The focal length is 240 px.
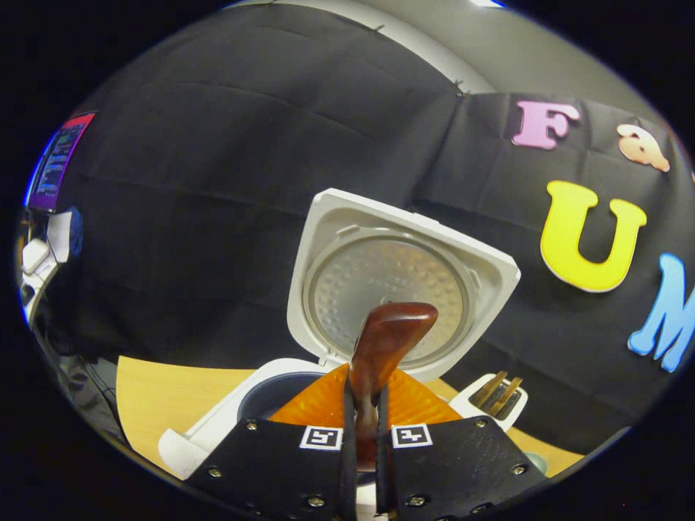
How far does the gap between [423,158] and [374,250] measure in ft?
3.171

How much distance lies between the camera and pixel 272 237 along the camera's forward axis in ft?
2.792

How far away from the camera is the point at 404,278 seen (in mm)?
245

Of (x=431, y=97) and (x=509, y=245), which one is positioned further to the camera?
(x=431, y=97)

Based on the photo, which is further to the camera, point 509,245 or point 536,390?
point 509,245

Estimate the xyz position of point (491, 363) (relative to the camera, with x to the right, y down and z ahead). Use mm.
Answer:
(469, 385, 584)

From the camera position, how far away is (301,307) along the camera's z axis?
274mm

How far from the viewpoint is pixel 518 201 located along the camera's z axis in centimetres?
63.7

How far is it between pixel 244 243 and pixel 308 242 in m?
0.679

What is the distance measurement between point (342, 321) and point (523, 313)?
62.4 centimetres

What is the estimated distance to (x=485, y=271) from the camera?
0.208 meters

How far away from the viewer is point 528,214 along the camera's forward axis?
59.8 cm

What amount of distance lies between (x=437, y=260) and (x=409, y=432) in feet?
0.644

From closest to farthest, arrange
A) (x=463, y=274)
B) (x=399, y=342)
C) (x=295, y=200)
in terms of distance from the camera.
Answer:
(x=399, y=342) → (x=463, y=274) → (x=295, y=200)

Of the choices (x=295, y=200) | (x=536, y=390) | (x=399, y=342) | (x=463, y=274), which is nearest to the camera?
(x=399, y=342)

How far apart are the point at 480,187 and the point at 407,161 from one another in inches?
13.77

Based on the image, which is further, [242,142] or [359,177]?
[359,177]

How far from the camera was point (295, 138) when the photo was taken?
687mm

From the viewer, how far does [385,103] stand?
760mm

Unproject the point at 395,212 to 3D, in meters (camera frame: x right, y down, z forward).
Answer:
(0.048, -0.055, 0.226)

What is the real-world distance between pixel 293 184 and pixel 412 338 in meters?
0.784

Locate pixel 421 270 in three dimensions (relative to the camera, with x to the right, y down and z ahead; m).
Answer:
(0.078, 0.012, 0.237)

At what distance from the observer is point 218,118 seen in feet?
1.760
